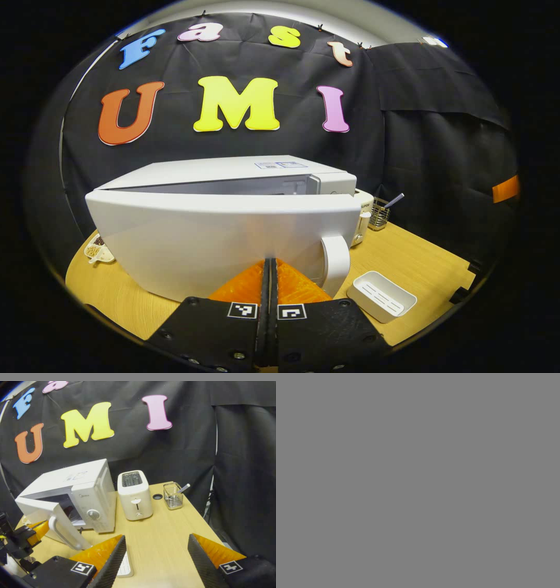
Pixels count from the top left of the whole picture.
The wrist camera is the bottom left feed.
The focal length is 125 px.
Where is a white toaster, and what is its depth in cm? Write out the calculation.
Position in the image: (135, 495)
Opposite edges: (119, 498), (149, 493)
Apparent size = √((149 − 119)² + (498 − 493)²) = 30 px
Real size ≈ 12.2 cm
Depth = focal length × real size ÷ apparent size = 125 × 12.2 ÷ 30 = 50.8 cm
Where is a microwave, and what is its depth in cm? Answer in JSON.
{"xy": [76, 495], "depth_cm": 34.3}
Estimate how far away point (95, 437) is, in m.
0.72
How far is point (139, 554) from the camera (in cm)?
37.2
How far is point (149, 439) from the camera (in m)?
0.78
